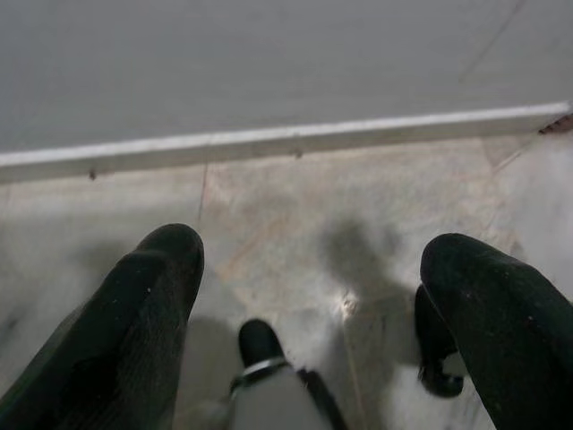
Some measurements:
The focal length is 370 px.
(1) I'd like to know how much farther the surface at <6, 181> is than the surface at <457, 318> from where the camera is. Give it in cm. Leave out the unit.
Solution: 55.6
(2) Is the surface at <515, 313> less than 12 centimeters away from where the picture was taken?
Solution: yes
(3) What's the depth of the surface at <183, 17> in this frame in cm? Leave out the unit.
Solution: 35.2
